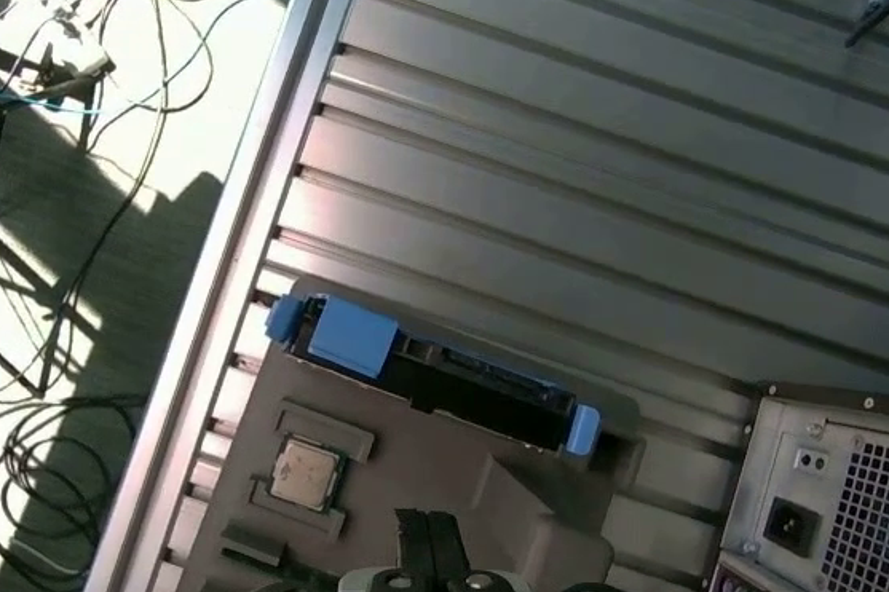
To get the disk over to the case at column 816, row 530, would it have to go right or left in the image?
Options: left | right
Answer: right
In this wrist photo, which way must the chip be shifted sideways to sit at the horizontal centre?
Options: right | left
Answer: right
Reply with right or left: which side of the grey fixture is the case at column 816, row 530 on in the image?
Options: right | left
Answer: right
